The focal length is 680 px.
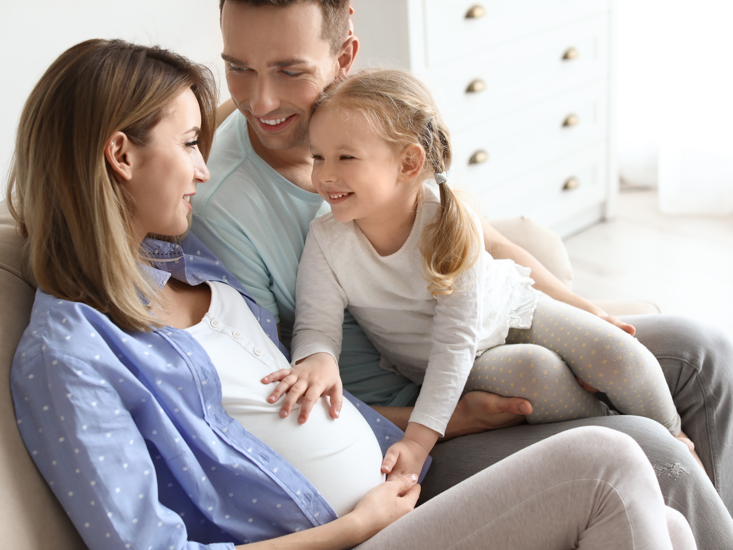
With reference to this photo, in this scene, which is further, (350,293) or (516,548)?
(350,293)

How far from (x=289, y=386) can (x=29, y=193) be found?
462mm

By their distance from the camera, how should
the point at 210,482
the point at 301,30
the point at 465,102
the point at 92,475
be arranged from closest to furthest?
1. the point at 92,475
2. the point at 210,482
3. the point at 301,30
4. the point at 465,102

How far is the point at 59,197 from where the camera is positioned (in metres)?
0.89

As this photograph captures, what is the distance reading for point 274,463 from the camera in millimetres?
981

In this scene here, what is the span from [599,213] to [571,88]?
0.70m

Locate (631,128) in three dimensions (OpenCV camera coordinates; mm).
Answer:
(1383, -767, 3530)

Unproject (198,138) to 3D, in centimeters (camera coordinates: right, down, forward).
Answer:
(-29, -24, 118)

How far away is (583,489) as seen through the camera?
92 centimetres

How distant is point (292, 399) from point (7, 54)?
1.46 metres

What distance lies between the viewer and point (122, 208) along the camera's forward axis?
95 centimetres

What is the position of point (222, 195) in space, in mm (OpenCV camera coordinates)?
(-265, -147, 1251)

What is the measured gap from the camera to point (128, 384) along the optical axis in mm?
856

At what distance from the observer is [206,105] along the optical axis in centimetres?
113

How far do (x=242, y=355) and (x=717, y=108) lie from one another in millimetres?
2858

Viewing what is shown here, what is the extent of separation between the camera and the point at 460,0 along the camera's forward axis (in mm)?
2403

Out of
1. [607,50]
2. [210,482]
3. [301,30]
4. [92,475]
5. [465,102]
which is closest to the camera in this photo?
[92,475]

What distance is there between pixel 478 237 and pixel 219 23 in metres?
1.41

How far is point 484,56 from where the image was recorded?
8.35 feet

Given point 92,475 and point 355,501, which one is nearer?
point 92,475

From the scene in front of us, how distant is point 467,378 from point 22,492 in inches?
30.0

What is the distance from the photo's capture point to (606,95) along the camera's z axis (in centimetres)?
311

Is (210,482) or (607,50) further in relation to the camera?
(607,50)
